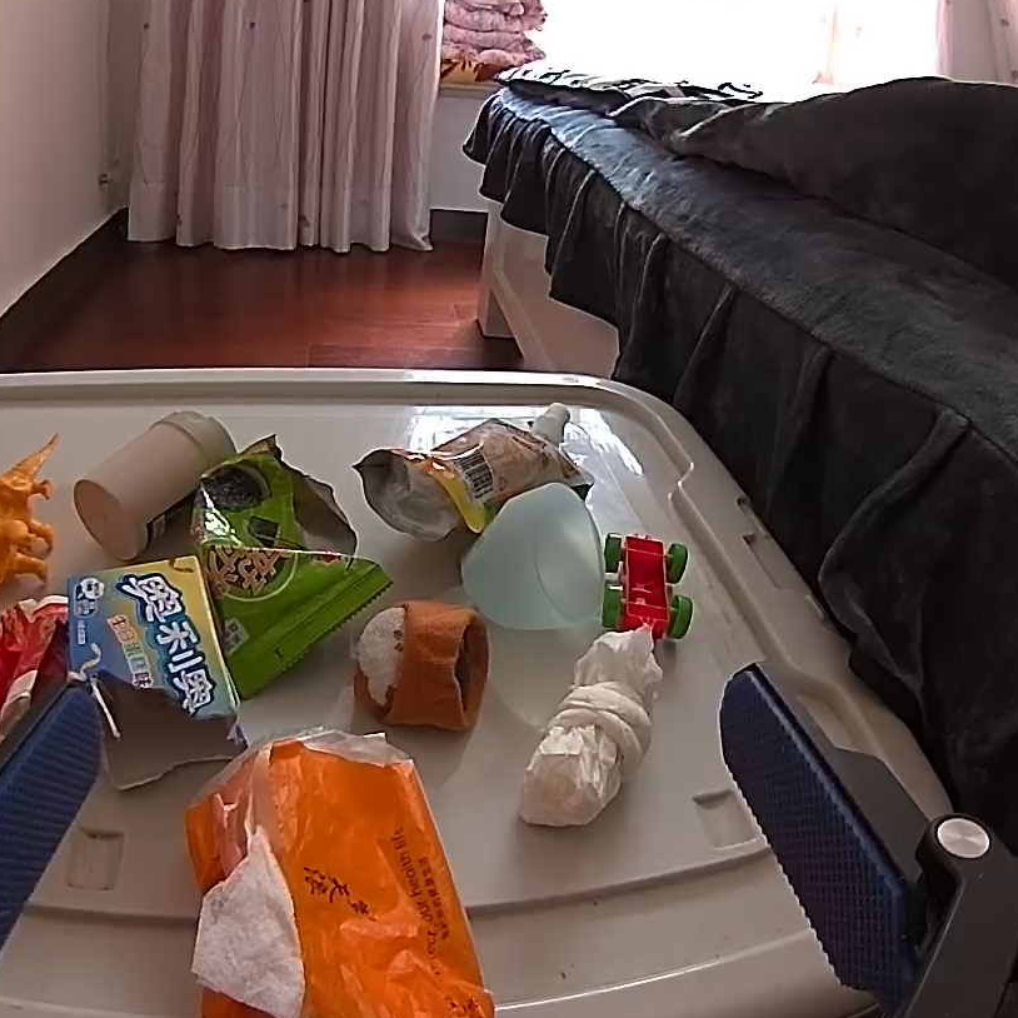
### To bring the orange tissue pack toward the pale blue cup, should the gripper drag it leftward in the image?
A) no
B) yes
A) no

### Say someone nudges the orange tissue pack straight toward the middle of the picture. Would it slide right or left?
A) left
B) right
B) right

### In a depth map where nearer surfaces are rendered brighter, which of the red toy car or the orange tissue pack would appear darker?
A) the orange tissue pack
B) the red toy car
B) the red toy car

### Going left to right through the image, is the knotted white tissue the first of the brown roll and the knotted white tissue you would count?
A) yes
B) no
B) no

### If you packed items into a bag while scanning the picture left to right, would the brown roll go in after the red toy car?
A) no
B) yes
A) no

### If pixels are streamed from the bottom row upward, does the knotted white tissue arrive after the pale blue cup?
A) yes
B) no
B) no

